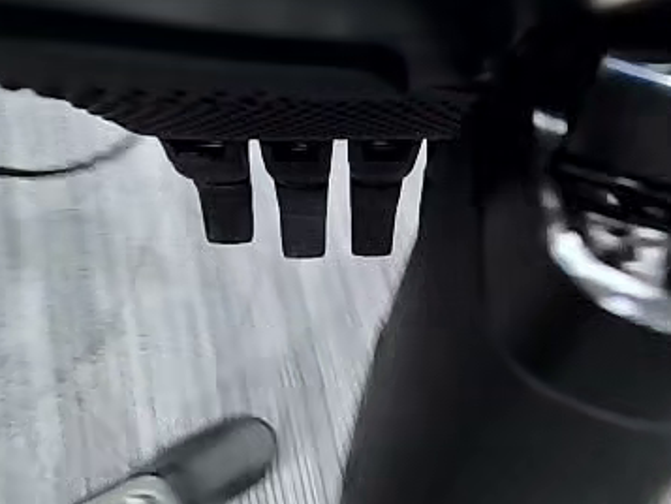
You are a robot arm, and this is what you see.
Prompt: How far away from the viewer does the surface at [534, 315] sit?
Options: 91 millimetres | 61 millimetres
Response: 61 millimetres

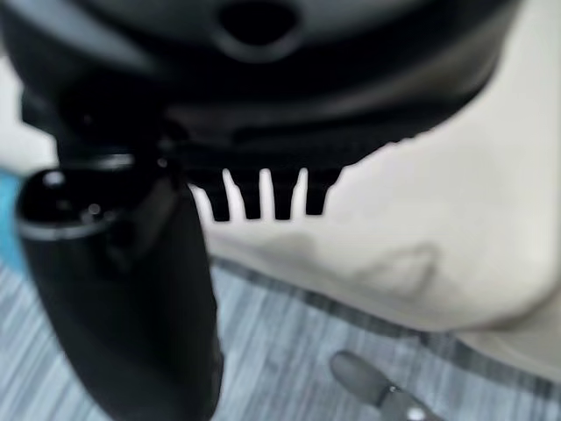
Prompt: How far away from the viewer does the surface at [438, 397] sit?
Options: 533 millimetres | 890 millimetres
Response: 533 millimetres

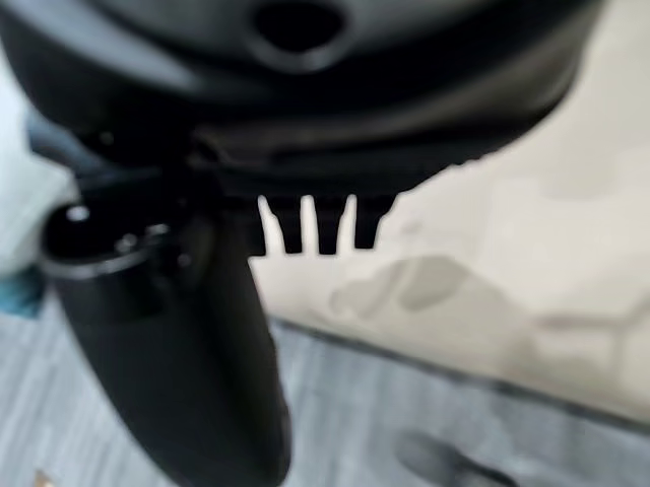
Prompt: How far away from the viewer does the surface at [236, 469] sit?
Options: 85 millimetres | 47 millimetres
Response: 85 millimetres

